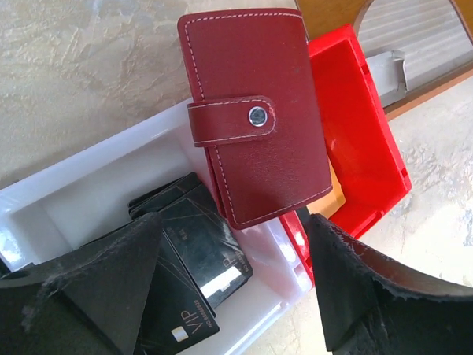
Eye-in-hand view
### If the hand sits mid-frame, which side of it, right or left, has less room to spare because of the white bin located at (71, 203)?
Left.

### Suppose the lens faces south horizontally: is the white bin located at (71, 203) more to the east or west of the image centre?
East.

